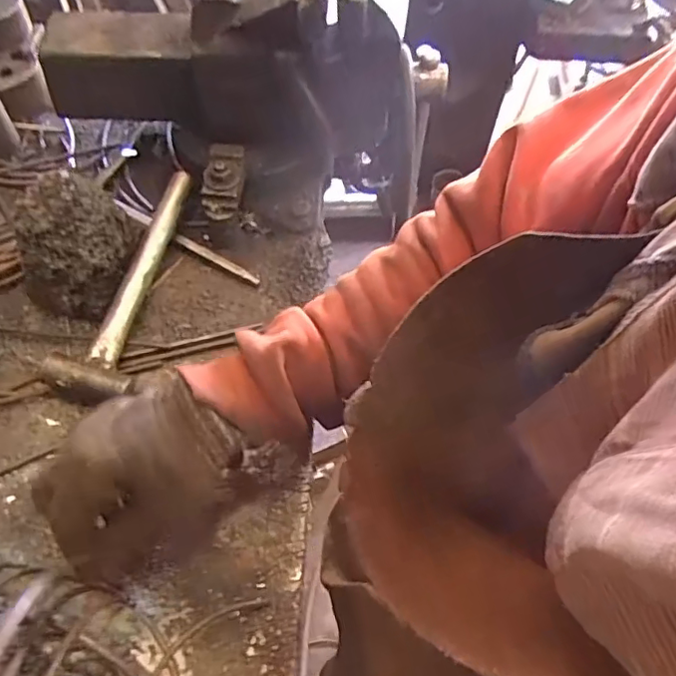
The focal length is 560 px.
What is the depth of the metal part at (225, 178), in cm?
54.7
